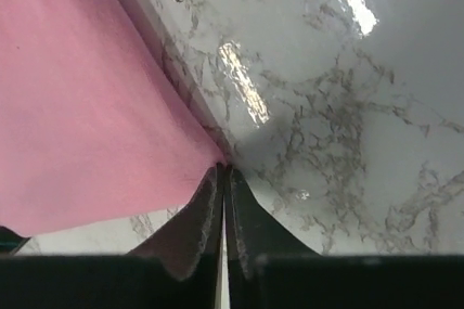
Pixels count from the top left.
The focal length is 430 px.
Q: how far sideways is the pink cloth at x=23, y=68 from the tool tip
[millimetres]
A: Left 90 millimetres.
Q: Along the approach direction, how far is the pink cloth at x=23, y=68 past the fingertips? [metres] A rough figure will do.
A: 0.06 metres.
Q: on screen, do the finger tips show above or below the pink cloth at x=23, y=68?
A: Below.
